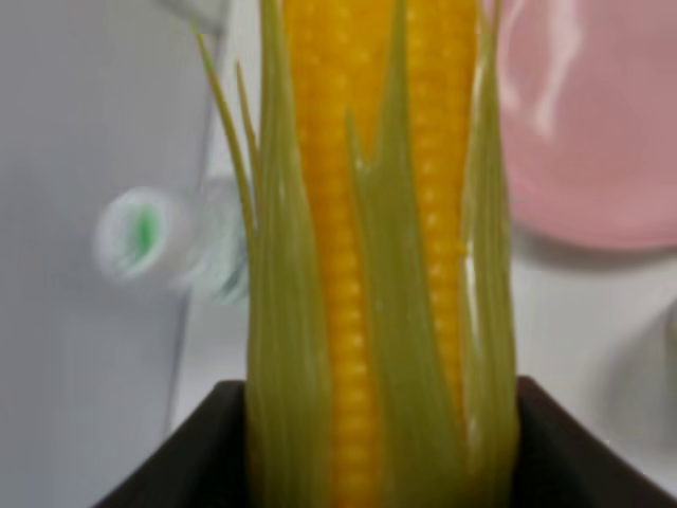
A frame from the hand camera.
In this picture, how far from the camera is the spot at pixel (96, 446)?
Looks like 44.5 centimeters.

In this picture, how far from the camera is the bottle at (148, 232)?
Looks like 30.9 centimeters.

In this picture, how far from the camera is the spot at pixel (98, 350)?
Looks like 44.0 centimeters.

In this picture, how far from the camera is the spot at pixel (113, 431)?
Looks like 45.7 centimeters.

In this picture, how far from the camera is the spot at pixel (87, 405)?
Looks like 43.5 centimeters.

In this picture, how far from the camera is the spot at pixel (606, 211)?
Looks like 38.8 centimeters.

